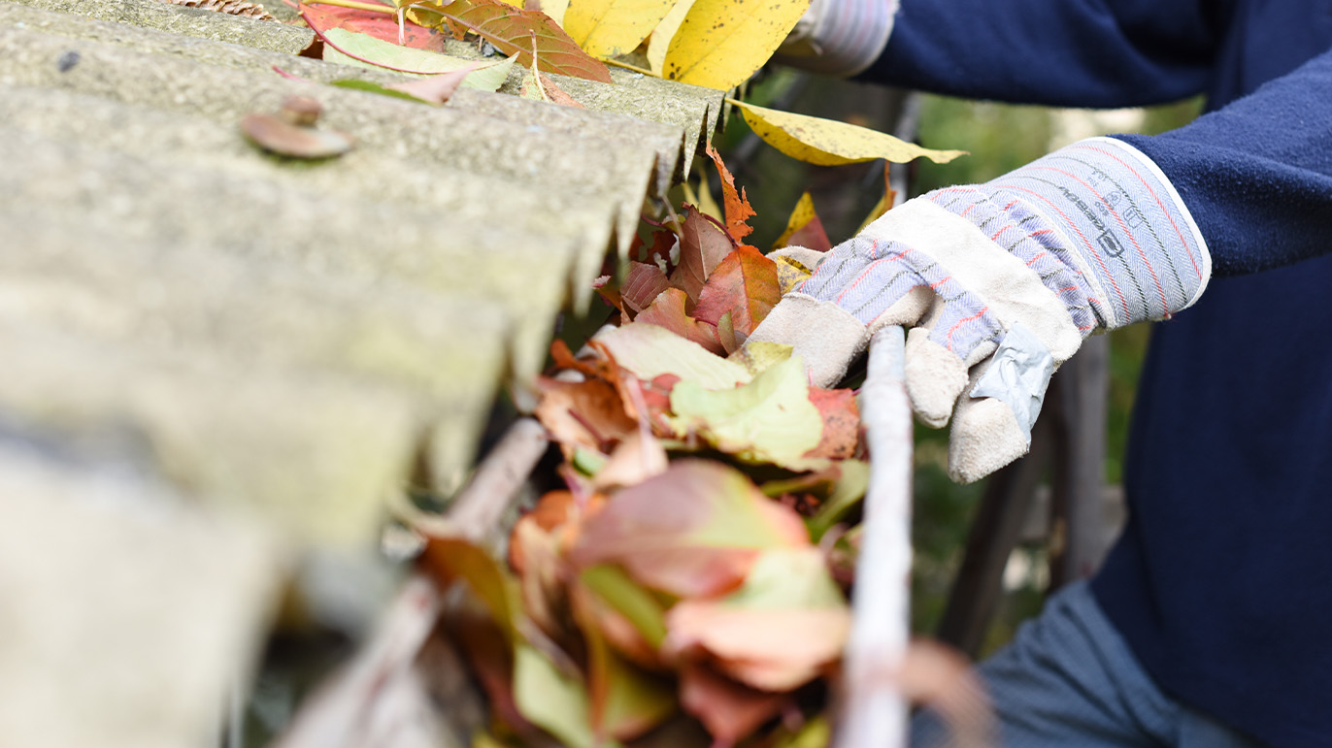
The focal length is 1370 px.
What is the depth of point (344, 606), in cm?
41.3
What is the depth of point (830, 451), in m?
0.51
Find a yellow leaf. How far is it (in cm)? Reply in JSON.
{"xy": [833, 138], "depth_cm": 68.3}
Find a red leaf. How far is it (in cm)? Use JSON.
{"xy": [687, 531], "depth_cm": 43.6}
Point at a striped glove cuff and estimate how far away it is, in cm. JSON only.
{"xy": [1115, 227], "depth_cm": 65.7}
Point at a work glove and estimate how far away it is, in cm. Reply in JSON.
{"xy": [998, 289], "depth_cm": 62.4}
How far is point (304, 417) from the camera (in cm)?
37.8
